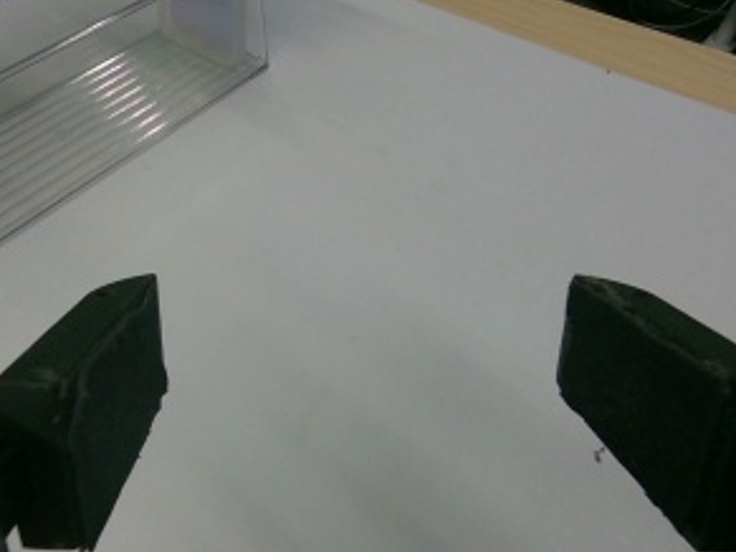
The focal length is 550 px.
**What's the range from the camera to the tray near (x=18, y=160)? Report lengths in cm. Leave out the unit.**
28.3

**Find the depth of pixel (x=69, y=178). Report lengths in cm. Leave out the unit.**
27.6

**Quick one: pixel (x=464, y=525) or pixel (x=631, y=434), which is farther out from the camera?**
pixel (x=464, y=525)

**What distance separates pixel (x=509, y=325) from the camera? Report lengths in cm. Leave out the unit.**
23.1

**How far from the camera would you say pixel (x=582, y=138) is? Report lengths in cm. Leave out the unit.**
30.1

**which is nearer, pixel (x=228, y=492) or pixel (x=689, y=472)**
pixel (x=689, y=472)

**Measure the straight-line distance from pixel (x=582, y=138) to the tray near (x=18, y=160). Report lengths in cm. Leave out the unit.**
30.4

